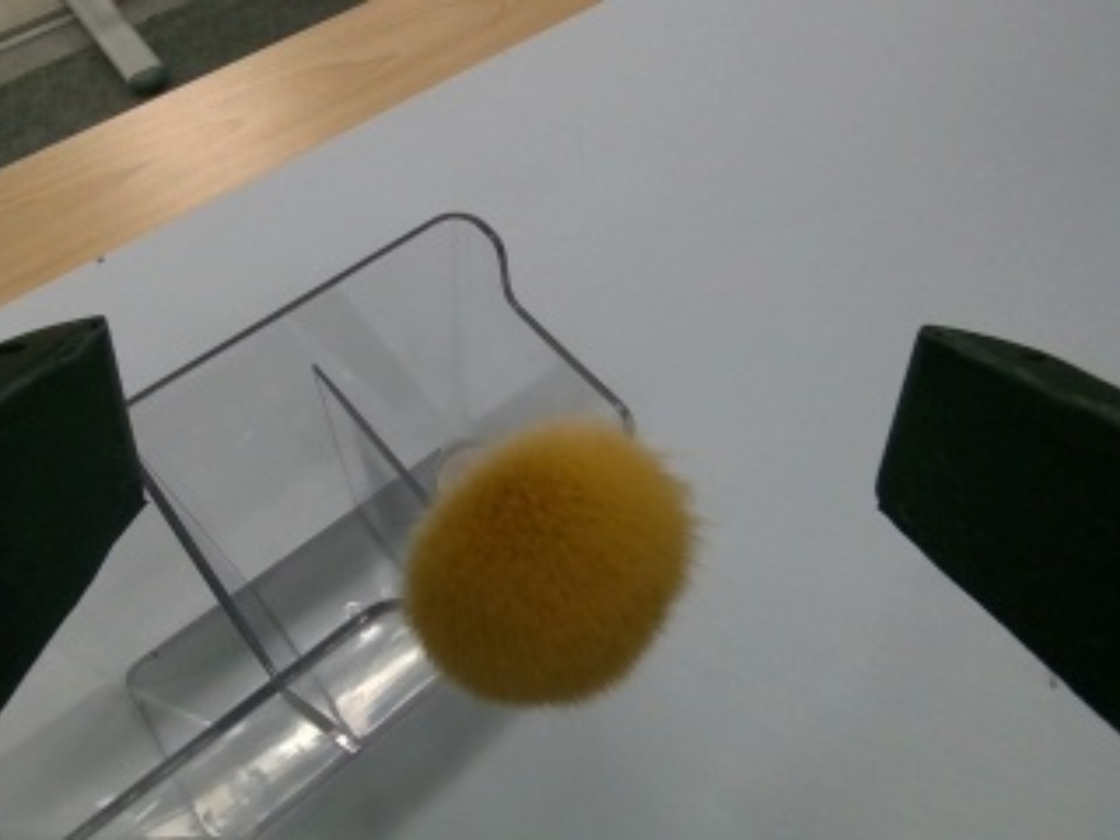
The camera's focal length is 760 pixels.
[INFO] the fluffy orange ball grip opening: 3 centimetres
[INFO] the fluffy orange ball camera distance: 7 centimetres
